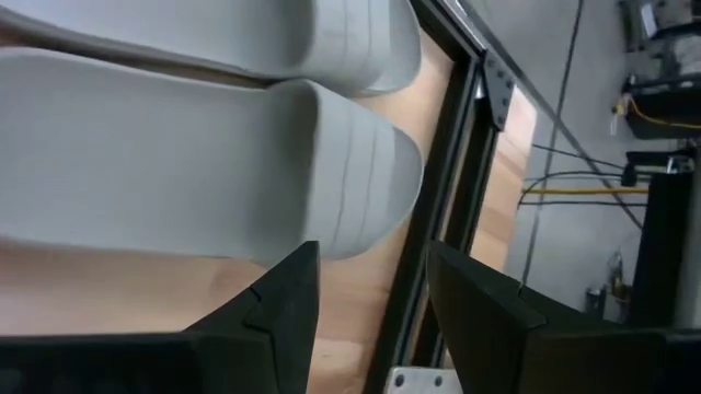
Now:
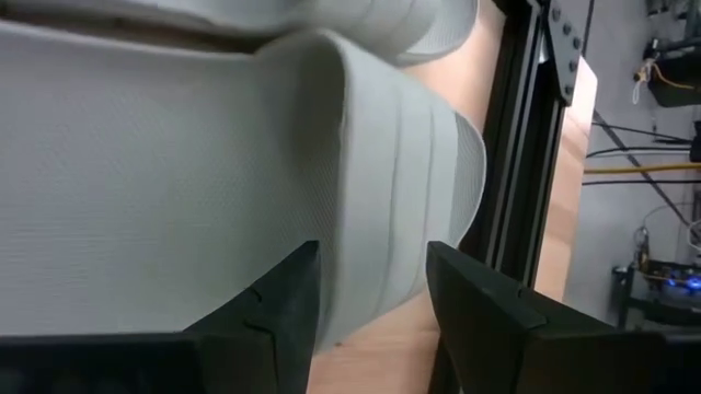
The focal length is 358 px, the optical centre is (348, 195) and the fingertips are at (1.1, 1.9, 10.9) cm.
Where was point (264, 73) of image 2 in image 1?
[270, 104]
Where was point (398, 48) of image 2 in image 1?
[357, 88]
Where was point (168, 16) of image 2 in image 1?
[221, 66]
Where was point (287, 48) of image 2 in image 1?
[285, 89]
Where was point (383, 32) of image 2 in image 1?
[347, 79]
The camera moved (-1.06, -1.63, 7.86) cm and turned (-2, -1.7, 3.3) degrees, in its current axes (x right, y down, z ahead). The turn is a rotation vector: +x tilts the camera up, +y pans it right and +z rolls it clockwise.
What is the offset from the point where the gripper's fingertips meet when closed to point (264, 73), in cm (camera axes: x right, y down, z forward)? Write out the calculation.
Same point in image 1: (270, 104)
Lens distortion: small, but the point shifts too little to triangulate reliably
Depth ≈ 13.1 cm
Right of the camera = (x − centre x) × depth / focal length = (264 − 348) × 13.1 / 358 = -3.1 cm
Down from the camera = (y − centre y) × depth / focal length = (73 − 195) × 13.1 / 358 = -4.5 cm
Offset = (right, down, depth) − fingertips = (-3.1, -4.5, 13.1) − (1.1, 1.9, 10.9) = (-4.2, -6.4, 2.2) cm
Between the fingers? no
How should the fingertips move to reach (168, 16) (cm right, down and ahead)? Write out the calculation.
Same point in image 1: (221, 66)
Lens distortion: small
Corrected for the turn = (221, 66) rotated by (2, 1.7, -3.3) degrees = (224, 60)
Parallax in x = 224 − 168 = 56 px
Pixels from centre = 224 − 348 = -124 px
Depth = (focal length × move right − pixels from centre × move ahead) / parallax = (358 × (-1.06) − (-124) × 7.86) / 56 = (-379.48 − (-974.64)) / 56 = 595.16 / 56 = 10.6 cm
Right of the camera = (x − centre x) × depth / focal length = (168 − 348) × 10.6 / 358 = -5.3 cm
Down from the camera = (y − centre y) × depth / focal length = (16 − 195) × 10.6 / 358 = -5.3 cm
Offset = (right, down, depth) − fingertips = (-5.3, -5.3, 10.6) − (1.1, 1.9, 10.9) = (-6.4, -7.2, -0.3) cm
Between the fingers? no
